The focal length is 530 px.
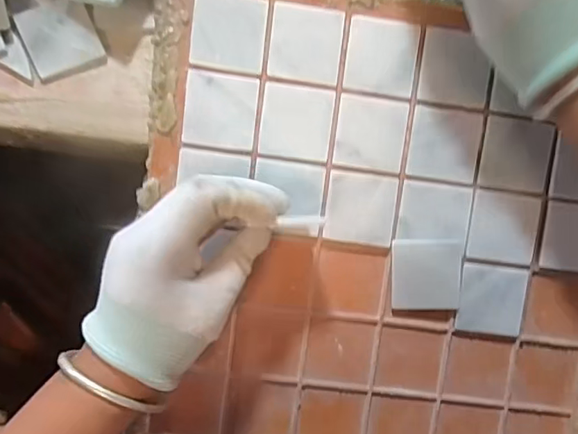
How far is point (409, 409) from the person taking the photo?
14.52 inches

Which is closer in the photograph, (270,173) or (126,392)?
(126,392)

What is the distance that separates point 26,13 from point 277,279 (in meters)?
0.26

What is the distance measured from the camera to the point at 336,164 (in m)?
0.37

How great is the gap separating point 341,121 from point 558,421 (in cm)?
27.1

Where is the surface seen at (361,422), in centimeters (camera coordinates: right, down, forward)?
(5.3, 15.0, 36.8)

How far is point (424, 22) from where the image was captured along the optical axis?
1.202ft

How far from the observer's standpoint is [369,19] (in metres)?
0.37

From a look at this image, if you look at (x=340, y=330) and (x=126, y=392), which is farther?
(x=340, y=330)

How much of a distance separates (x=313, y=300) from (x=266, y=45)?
0.18 m

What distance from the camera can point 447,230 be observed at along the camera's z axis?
0.36 m

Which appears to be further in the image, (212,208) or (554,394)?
(554,394)

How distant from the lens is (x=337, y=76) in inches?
14.47

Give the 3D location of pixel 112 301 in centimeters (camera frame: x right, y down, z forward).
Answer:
(-9.1, 4.5, 27.8)

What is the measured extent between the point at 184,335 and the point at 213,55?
0.19m

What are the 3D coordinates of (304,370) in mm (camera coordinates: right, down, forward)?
(11, 110, 369)

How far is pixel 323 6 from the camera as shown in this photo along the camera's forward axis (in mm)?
368

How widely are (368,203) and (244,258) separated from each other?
0.10 metres

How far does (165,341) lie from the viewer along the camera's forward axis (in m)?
0.27

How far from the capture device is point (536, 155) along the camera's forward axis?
364mm

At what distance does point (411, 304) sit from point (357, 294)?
3.9 centimetres
